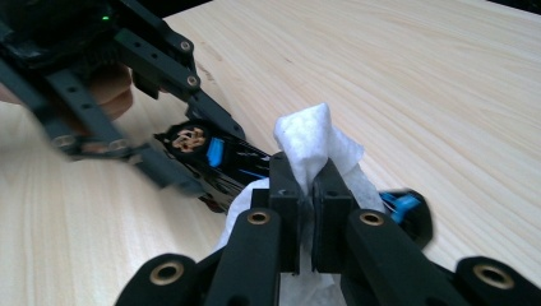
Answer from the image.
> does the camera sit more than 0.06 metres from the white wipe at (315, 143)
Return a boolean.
True
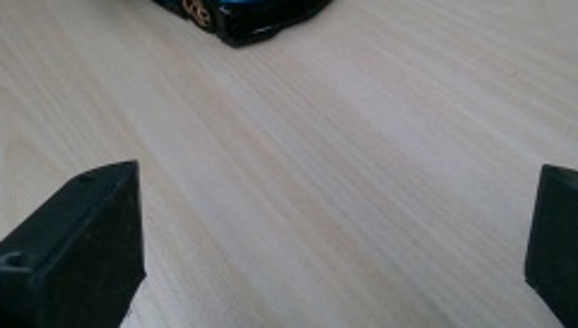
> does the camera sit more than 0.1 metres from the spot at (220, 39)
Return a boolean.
True
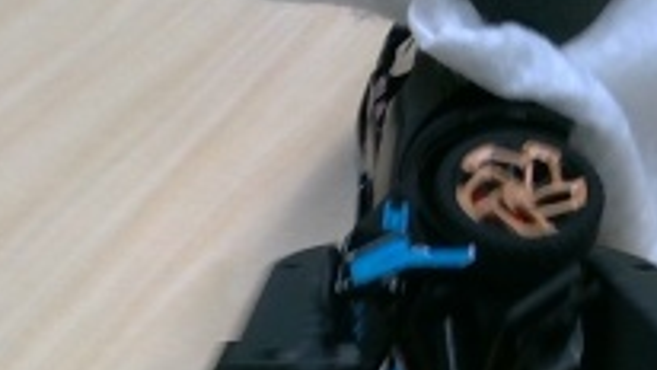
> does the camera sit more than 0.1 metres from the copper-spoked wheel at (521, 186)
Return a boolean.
False
